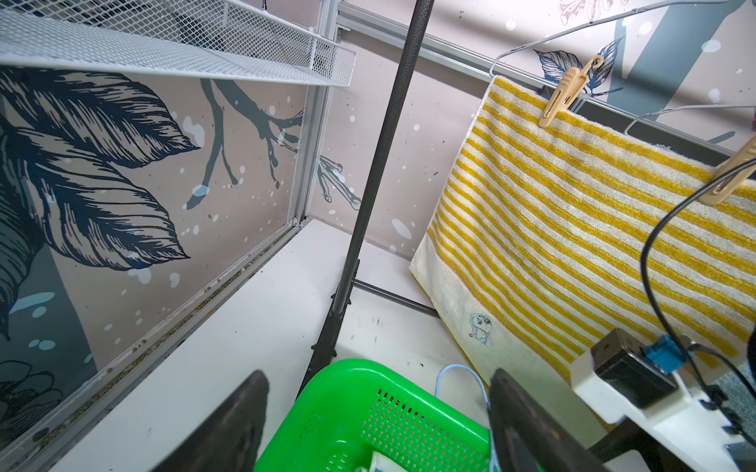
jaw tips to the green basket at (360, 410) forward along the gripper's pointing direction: 0.119 meters
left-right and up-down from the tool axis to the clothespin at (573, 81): 0.205 meters right and 0.094 meters up
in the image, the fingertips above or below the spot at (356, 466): above
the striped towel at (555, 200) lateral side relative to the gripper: right
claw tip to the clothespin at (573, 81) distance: 0.337 meters
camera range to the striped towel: 0.298 meters
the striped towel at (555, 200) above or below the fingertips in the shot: above
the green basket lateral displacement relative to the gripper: 0.018 meters left
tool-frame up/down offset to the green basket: 0.216 meters down
